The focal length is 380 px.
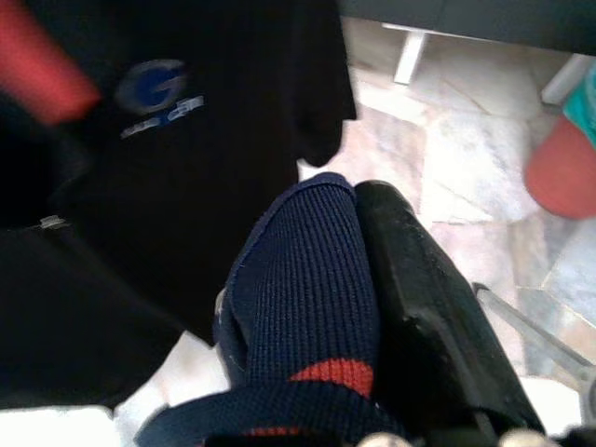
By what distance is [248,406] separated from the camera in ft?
0.21

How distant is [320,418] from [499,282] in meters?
0.82

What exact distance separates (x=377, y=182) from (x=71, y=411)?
0.76 meters

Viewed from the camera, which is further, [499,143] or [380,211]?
[499,143]

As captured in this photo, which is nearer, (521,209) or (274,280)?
(274,280)

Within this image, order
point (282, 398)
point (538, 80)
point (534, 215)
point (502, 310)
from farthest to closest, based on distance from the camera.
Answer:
point (538, 80)
point (534, 215)
point (502, 310)
point (282, 398)

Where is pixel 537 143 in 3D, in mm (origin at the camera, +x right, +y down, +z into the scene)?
(586, -188, 920)

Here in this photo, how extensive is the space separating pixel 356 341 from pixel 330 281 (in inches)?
0.41

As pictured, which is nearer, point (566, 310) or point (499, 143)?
point (566, 310)

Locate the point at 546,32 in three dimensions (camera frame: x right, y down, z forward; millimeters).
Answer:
(509, -388, 773)

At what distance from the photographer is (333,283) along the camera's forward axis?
0.06 metres

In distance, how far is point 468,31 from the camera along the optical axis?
0.78 m

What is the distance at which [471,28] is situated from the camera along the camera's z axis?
78.0 cm

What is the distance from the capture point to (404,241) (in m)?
0.07

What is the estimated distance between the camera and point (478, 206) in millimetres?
843

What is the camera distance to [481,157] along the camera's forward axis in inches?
35.39

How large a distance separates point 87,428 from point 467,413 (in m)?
0.75

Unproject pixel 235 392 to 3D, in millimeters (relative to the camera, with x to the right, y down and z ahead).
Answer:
(-11, 30, 65)

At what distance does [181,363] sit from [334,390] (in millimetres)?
687

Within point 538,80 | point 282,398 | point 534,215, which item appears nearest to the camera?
point 282,398

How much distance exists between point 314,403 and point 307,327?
0.01 meters

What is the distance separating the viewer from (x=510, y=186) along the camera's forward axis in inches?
34.18

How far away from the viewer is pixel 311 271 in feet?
0.20
